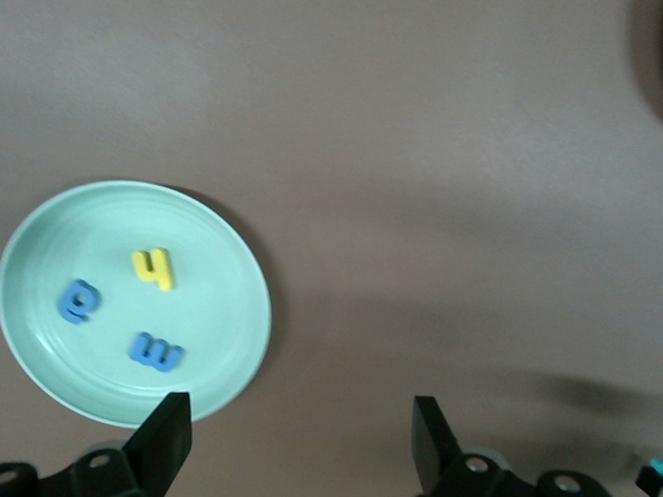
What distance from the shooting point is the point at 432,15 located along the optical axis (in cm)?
31.7

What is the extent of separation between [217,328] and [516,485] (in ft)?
0.935

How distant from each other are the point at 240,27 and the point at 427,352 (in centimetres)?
29.9

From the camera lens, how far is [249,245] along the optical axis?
0.346 m

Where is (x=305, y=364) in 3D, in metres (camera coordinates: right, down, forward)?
(-0.023, 0.101, 0.375)

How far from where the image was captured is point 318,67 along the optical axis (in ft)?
1.046

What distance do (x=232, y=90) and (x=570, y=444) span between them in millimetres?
449

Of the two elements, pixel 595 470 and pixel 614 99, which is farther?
pixel 595 470

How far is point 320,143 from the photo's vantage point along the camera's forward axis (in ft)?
1.089

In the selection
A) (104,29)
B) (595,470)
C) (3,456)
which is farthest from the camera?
(595,470)

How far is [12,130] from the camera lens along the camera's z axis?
12.26 inches

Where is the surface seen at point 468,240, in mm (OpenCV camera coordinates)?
(114, -7, 361)

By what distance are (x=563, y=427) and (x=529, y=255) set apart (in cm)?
18.3

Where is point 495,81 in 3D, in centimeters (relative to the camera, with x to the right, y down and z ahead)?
(12.5, -12.7, 33.2)

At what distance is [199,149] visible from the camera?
0.325 m

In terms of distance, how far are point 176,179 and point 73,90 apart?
0.092 m

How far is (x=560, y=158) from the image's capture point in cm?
35.0

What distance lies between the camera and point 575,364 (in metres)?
0.399

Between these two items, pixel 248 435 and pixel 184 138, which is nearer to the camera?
pixel 184 138

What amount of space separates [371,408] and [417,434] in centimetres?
26.2

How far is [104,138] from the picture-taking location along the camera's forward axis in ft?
1.043

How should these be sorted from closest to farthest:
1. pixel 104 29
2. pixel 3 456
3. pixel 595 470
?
pixel 104 29
pixel 3 456
pixel 595 470

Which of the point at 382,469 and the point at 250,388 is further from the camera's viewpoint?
the point at 382,469
